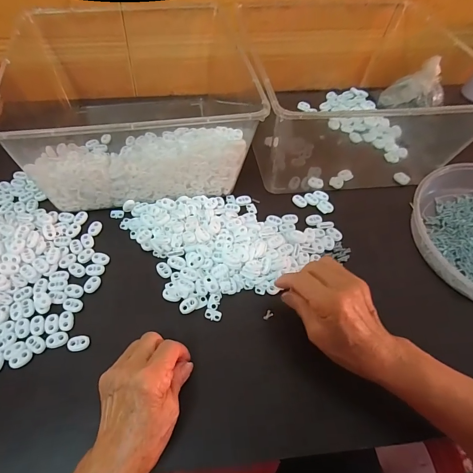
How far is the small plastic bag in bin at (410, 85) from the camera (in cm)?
55.4
